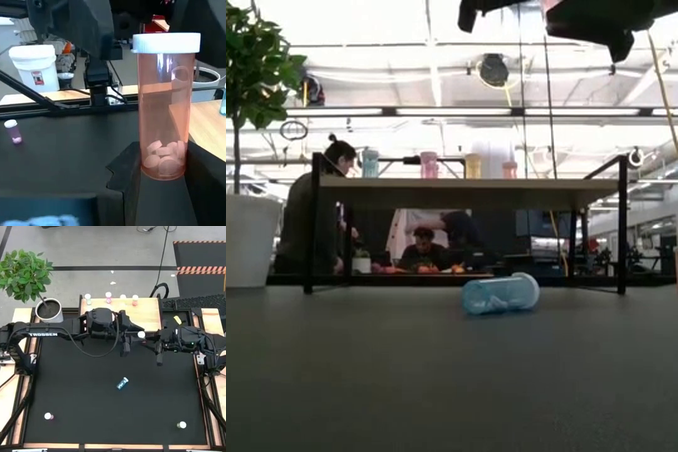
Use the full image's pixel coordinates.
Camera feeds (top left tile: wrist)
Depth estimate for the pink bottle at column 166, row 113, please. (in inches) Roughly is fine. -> The depth is 3in.
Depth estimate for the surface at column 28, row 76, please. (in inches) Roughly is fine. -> The depth is 92in.
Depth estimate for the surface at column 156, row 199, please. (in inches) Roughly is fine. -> The depth is 16in.
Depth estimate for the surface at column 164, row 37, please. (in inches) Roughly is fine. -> The depth is 3in.
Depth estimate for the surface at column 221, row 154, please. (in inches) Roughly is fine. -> The depth is 11in.
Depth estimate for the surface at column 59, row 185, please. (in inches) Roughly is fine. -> The depth is 18in.
